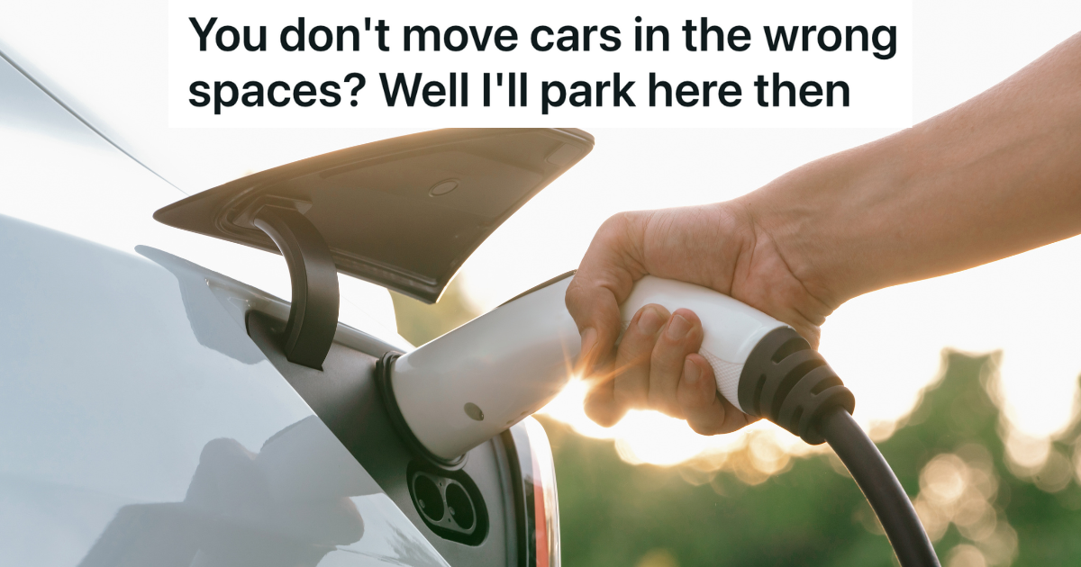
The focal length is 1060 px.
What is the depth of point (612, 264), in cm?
51.4
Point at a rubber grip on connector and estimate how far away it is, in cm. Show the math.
Position in the image: (791, 384)
Opposite edges: (751, 350), (849, 414)
Apparent size = sqrt((849 - 751)^2 + (414 - 350)^2) = 117 px
Actual size: about 4.7 cm
Distance from the camera = focal length * actual size / apparent size = 1060 * 4.7 / 117 = 42.6 cm
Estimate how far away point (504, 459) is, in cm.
47.8
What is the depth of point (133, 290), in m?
0.34
